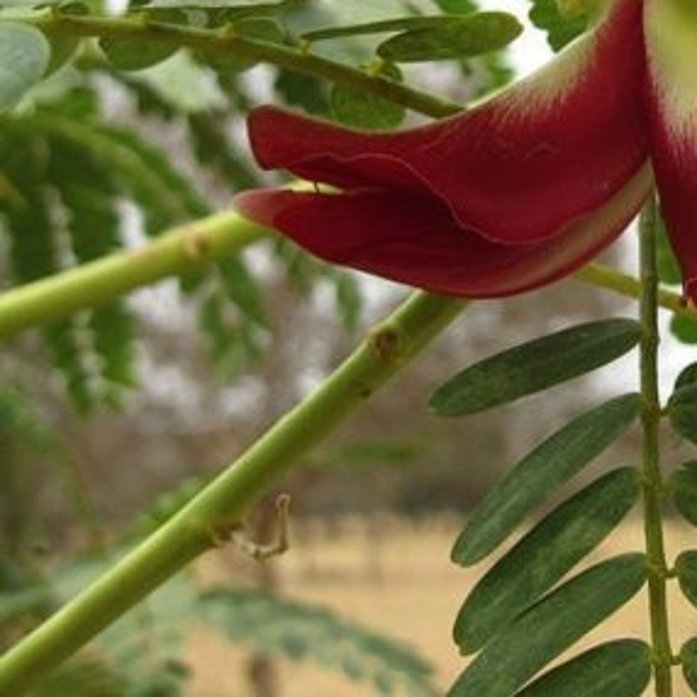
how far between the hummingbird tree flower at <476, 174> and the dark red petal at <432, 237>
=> 0.9 cm.
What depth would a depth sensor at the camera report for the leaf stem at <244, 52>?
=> 37.7 cm.
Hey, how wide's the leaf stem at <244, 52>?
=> 0.3 cm.
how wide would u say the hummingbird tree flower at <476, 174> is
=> 2.1 cm.
